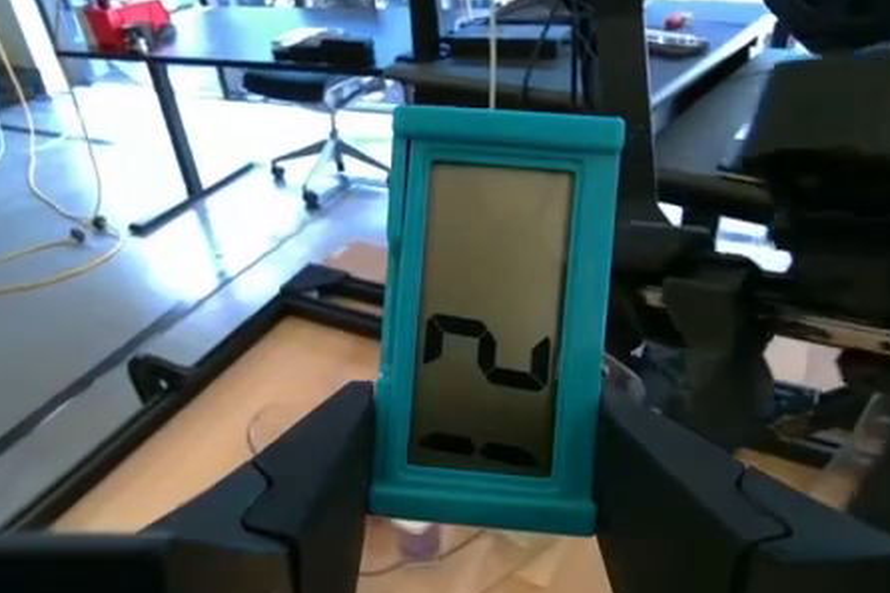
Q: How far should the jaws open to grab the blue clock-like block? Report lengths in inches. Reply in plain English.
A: Close to 1.3 inches.
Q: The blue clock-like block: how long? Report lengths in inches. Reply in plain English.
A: 2.4 inches, roughly.
